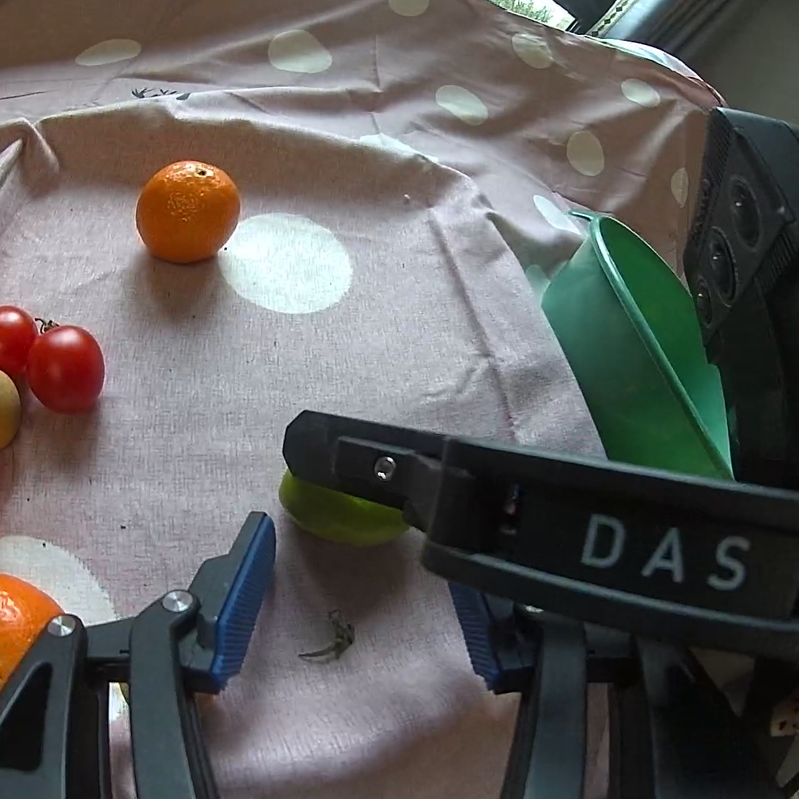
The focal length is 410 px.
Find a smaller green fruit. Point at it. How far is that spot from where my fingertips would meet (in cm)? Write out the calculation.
Where the fingertips would meet: pixel (363, 527), depth ~ 13.1 cm
Smaller green fruit: pixel (331, 514), depth ~ 11.4 cm
Forward = object depth - fingertip depth = 11.4 - 13.1 = -1.7 cm
Right of the fingertips ~ -0.9 cm
Down from the fingertips ~ -0.8 cm
Distance = sqrt(forward**2 + right**2 + down**2) = sqrt((-1.7)**2 + (-0.9)**2 + (-0.8)**2) = 2.1 cm
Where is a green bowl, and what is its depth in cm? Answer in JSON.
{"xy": [622, 318], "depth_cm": 15.5}
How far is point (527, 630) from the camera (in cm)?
6.9
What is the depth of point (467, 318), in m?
0.198
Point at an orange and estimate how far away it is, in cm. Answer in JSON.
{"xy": [189, 206], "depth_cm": 13.6}
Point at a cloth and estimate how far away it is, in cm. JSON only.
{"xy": [409, 139], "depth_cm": 31.2}
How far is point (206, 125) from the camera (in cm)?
17.0
